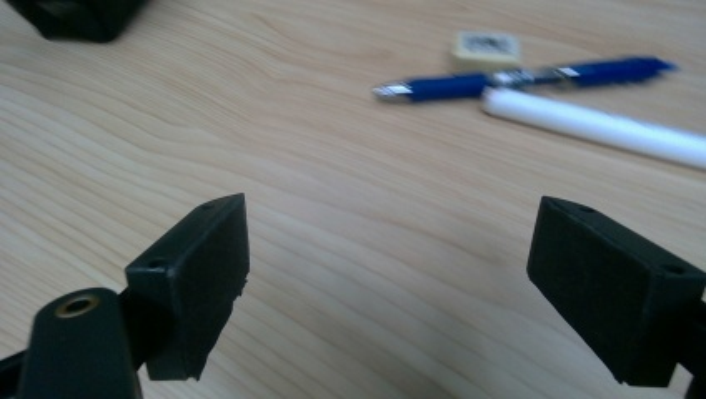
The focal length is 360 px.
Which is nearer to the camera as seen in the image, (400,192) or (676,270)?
(676,270)

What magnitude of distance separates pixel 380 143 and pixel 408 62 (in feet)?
0.20

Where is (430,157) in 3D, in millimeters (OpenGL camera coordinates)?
(35, 19, -163)

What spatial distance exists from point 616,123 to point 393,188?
102 millimetres

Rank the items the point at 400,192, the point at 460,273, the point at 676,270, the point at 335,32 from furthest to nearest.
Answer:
the point at 335,32
the point at 400,192
the point at 460,273
the point at 676,270

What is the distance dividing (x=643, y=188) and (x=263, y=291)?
0.519 ft

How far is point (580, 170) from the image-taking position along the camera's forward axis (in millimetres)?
155

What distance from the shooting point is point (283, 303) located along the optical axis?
129 millimetres

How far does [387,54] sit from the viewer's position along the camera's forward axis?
20.4cm

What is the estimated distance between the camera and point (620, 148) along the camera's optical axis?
160mm

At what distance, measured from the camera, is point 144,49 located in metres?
0.22

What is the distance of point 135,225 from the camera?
150 mm

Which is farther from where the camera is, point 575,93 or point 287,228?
point 575,93

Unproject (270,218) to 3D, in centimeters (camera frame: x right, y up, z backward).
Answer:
(-3.4, -0.8, -14.9)

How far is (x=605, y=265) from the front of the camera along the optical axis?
0.235ft

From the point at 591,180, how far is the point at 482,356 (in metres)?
0.09

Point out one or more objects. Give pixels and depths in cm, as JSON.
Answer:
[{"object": "pencil case", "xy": [79, 17], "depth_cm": 21.1}, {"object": "small eraser", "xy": [487, 49], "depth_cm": 18.4}, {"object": "blue pen", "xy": [515, 80], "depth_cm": 17.5}, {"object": "white pen", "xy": [600, 127], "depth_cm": 15.8}]

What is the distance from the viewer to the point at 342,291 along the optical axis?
13.1 cm
